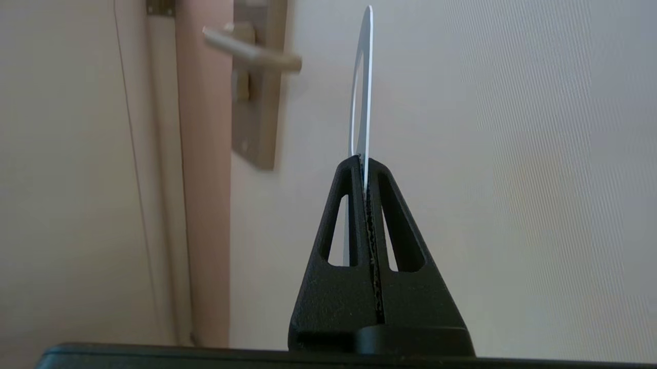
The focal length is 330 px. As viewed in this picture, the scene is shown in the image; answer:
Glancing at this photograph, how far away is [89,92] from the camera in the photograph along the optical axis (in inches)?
23.81

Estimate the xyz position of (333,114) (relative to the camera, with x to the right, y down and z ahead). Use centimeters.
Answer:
(0.3, -6.8, 31.7)

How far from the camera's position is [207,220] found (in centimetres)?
73.6

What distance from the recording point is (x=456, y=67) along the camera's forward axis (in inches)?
8.52

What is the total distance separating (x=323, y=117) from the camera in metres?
0.327

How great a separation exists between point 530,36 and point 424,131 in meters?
0.087

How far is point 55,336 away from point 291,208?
0.713 metres

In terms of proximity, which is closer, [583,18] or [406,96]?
[583,18]

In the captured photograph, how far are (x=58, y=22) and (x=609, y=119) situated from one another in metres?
0.738

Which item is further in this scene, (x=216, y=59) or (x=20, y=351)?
(x=20, y=351)

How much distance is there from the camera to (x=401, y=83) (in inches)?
9.90

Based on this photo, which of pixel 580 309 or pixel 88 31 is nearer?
pixel 580 309

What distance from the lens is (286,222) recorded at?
1.379 feet

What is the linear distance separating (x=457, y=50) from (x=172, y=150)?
2.292ft

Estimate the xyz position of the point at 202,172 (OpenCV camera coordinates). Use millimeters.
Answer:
(-268, -28, 690)

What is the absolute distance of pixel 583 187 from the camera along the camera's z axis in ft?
0.578

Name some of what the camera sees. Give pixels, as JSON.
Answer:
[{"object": "sign", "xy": [365, 76]}]

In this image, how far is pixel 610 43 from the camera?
0.513 ft
